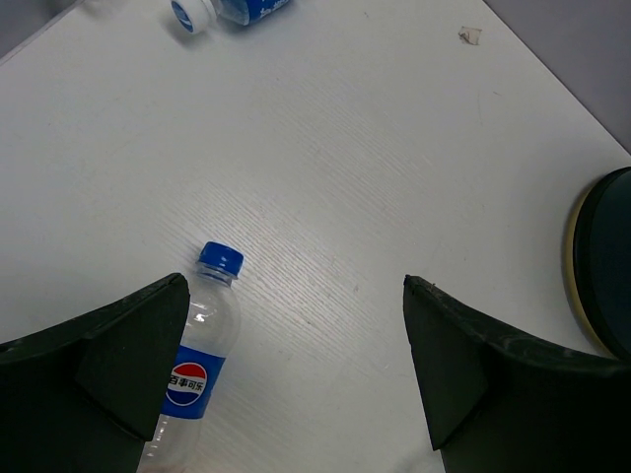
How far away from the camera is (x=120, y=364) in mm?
98

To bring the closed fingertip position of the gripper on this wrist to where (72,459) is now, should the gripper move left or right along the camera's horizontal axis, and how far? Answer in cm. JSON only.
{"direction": "left", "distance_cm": 4.5}

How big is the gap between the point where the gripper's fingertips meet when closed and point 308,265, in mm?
177

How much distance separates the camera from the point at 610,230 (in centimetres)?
37.8

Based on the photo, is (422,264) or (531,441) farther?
(422,264)

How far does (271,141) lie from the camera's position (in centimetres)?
33.1

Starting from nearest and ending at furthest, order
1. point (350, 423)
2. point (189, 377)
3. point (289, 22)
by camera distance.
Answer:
point (189, 377), point (350, 423), point (289, 22)

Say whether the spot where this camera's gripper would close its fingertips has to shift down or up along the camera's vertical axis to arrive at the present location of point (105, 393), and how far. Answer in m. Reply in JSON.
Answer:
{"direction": "down", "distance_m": 0.020}

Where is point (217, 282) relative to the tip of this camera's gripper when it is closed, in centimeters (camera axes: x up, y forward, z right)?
(-1.2, 11.8, -5.7)

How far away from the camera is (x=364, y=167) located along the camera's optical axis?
0.35 metres

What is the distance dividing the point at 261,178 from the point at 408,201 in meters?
0.14

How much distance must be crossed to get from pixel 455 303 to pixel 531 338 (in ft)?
0.09

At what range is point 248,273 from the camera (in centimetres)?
31.1

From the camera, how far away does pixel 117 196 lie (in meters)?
0.29

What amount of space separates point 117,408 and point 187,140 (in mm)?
251

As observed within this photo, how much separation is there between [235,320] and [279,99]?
195 mm

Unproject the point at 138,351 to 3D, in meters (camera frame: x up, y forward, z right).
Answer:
(-0.031, 0.107, -0.047)

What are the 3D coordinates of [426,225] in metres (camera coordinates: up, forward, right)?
(0.014, 0.366, 0.112)

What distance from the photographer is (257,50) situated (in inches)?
13.33

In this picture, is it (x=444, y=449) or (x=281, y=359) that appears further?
(x=281, y=359)

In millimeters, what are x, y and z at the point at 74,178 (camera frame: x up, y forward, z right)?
(45, 282, -172)

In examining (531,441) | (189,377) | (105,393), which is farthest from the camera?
(189,377)

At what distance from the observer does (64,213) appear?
0.910 feet

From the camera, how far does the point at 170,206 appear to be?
300 millimetres

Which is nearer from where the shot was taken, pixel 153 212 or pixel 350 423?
pixel 153 212

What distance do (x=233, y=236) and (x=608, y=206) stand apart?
0.38m

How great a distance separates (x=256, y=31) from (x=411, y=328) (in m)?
0.31
